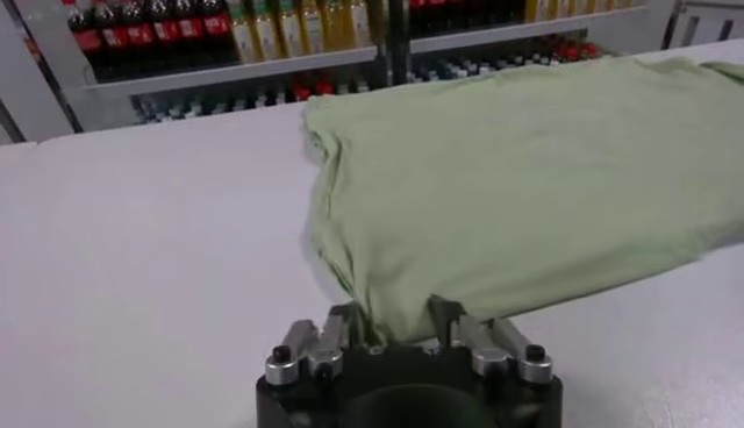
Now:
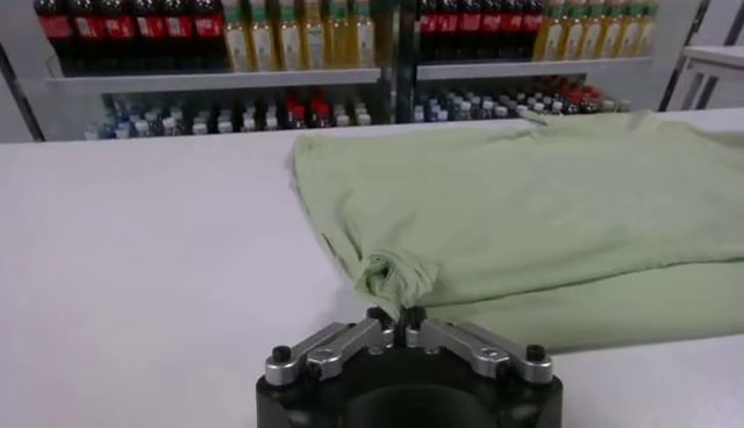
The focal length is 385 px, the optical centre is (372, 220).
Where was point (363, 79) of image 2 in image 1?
[362, 58]
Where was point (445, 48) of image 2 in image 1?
[437, 20]
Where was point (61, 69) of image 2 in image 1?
[94, 77]
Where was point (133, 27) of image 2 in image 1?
[151, 32]
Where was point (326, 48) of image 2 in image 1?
[324, 32]
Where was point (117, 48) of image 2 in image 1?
[140, 53]
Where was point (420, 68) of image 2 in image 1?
[413, 41]
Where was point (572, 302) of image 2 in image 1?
[479, 198]
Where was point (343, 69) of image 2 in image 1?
[342, 50]
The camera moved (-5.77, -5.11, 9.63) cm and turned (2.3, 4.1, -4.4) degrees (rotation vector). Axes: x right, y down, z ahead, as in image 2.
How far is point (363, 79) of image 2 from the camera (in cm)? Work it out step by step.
In image 1: (362, 58)
Lens distortion: small
With the camera's turn undone = (362, 58) rotated by (-2.3, -4.1, 4.4) degrees = (346, 74)
Disparity in x = 346 - 363 = -17 px
Pixels from centre = 346 - 372 = -26 px
Depth = (focal length * move right - pixels from centre * move ahead) / disparity = (385 * (-5.77) - (-26) * 9.63) / (-17) = (-2221.45 - (-250.38)) / (-17) = -1971.07 / (-17) = 115.9 cm
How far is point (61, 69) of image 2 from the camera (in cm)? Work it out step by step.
In image 1: (94, 77)
Lens distortion: small
With the camera's turn undone = (94, 77) rotated by (-2.3, -4.1, 4.4) degrees = (67, 64)
Disparity in x = 67 - 61 = 6 px, too small to triangulate
Depth by eye ~ 101.2 cm
